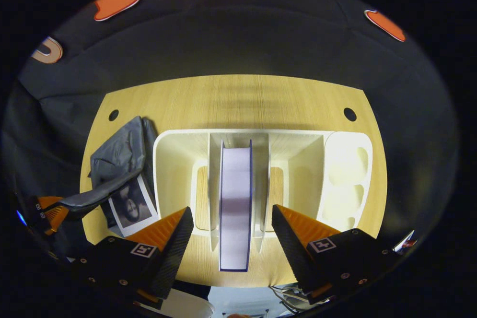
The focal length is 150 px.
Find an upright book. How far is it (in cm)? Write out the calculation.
Pixel: (234, 203)
Endpoints: (219, 205), (252, 206)
Size in pixels = √((252 − 219)² + (206 − 205)²) = 33 px
Physical size ≈ 2.7 cm
Distance from the camera = focal length × physical size / size in pixels = 150 × 2.7 / 33 = 12.3 cm
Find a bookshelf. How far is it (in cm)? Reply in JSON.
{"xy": [172, 164], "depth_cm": 28.5}
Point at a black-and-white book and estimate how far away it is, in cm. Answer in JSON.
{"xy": [133, 205], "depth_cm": 33.2}
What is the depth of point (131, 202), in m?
0.335
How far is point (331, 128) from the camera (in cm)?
38.1
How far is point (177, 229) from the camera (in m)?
0.098
